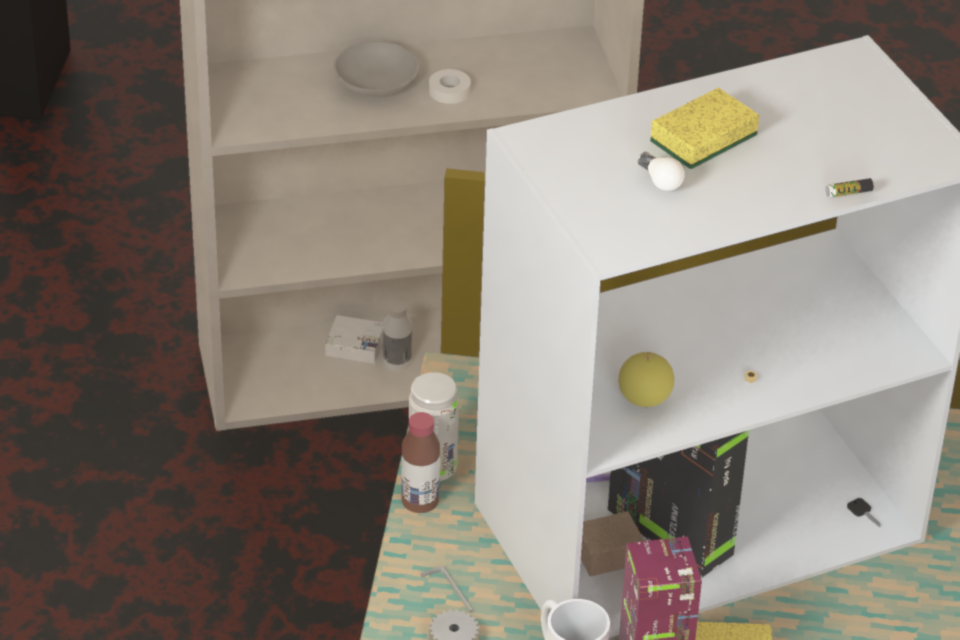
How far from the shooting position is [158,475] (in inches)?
174.96

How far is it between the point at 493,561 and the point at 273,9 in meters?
1.281

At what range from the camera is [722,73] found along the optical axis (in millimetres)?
3098

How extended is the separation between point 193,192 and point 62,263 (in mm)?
522

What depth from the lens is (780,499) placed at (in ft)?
11.125

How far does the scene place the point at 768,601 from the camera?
3269 millimetres

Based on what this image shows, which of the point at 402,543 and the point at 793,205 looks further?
the point at 402,543

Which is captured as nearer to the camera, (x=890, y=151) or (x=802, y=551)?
(x=890, y=151)

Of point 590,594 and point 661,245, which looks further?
point 590,594

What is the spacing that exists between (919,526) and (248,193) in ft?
5.067

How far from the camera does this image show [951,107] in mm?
5259

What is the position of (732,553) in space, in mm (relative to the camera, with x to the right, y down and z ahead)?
(304, 282, 3311)

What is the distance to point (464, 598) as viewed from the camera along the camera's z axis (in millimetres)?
3254

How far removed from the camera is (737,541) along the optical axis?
3334mm

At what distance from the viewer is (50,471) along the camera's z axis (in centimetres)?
444.5

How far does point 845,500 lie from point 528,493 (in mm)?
447

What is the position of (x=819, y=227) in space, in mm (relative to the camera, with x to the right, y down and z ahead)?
(454, -124, 3670)
